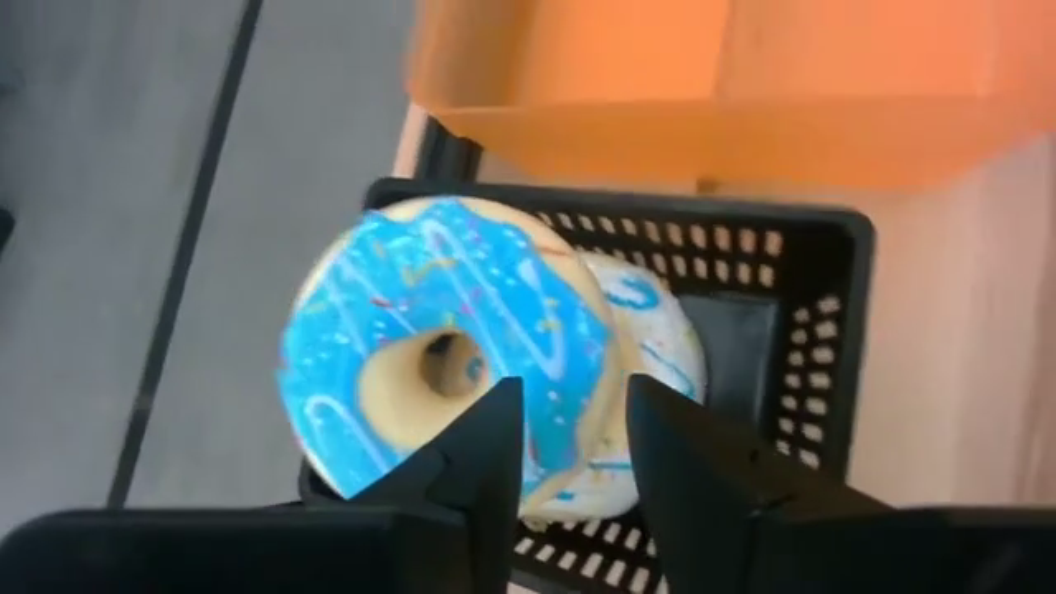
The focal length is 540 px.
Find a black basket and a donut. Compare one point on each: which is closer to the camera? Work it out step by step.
Black basket: pixel (761, 264), depth ≈ 16.2 cm
Donut: pixel (449, 271), depth ≈ 12.0 cm
Compare the depths: 12.0 < 16.2
Closer: donut
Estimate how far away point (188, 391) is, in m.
1.46
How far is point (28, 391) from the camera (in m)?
1.70
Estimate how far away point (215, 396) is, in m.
1.43
